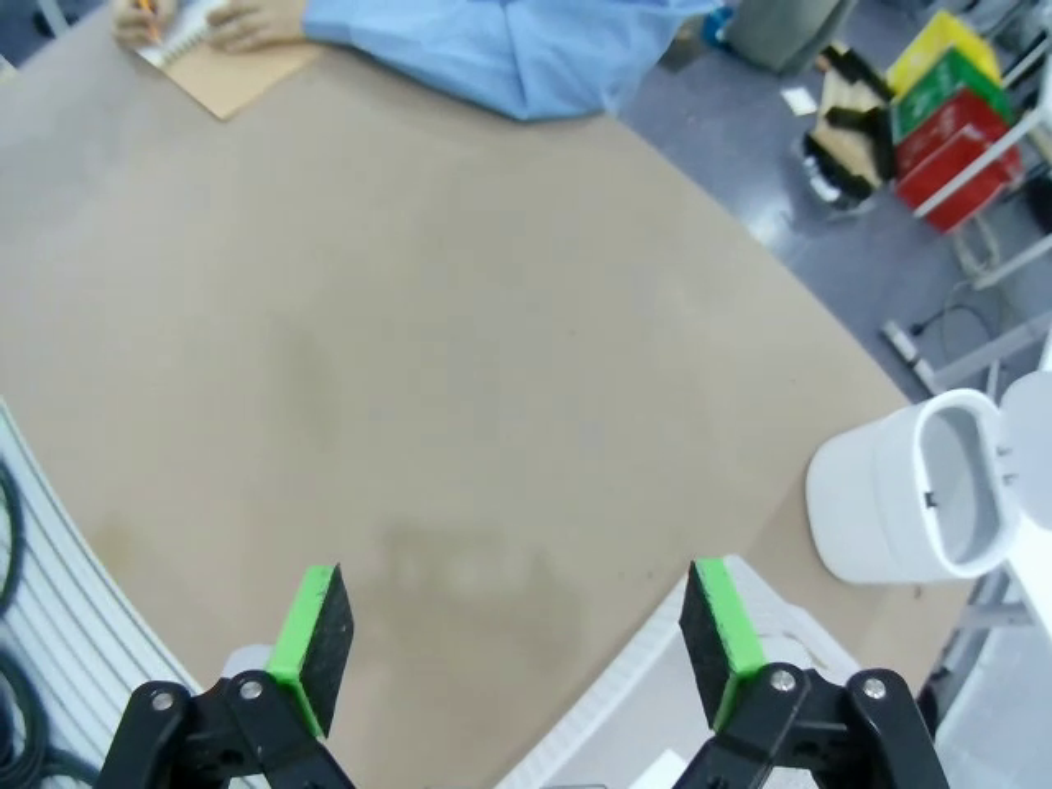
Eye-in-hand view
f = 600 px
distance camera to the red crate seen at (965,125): 1.398 metres
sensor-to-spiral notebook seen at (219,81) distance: 0.474 metres
